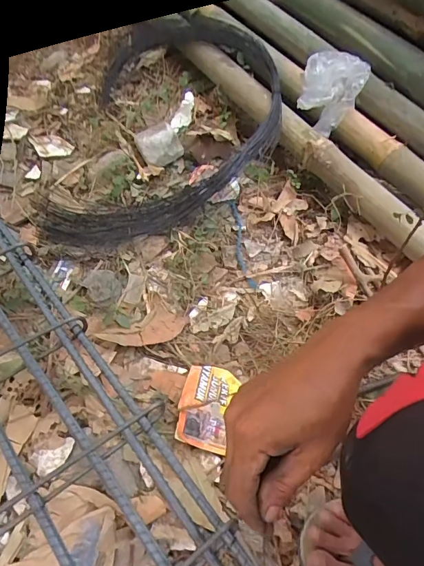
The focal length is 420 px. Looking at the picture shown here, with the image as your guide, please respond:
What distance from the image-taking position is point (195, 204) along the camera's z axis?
0.75 m

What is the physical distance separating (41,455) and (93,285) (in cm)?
25.4

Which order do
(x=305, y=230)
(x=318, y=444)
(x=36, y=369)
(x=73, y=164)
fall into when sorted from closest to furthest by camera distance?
(x=318, y=444), (x=36, y=369), (x=305, y=230), (x=73, y=164)

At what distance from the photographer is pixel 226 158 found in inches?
32.26

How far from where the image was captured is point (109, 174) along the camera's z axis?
79.7 cm

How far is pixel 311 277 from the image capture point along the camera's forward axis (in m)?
0.69

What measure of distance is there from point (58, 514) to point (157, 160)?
596mm

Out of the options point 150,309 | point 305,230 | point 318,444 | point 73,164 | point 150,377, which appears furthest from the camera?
point 73,164

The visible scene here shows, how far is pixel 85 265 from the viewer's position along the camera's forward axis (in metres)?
0.70

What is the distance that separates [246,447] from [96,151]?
708 millimetres

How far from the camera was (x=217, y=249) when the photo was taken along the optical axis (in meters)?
0.72

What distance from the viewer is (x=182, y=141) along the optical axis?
0.81 metres

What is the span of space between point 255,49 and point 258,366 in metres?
0.62

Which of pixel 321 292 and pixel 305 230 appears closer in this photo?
pixel 321 292

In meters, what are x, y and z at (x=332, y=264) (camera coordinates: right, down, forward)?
(0.198, -0.030, 0.693)

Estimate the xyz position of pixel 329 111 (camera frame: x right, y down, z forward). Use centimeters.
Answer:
(21.5, -31.4, 76.9)

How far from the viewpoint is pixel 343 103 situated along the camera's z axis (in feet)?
2.48

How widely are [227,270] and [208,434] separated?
27.2 cm

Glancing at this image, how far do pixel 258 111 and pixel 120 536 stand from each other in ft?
2.44

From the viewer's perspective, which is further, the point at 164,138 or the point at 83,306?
the point at 164,138

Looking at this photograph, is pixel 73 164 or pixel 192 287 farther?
pixel 73 164

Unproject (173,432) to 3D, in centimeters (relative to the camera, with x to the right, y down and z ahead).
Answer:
(-5.1, 19.8, 55.7)

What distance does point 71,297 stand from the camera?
665 millimetres
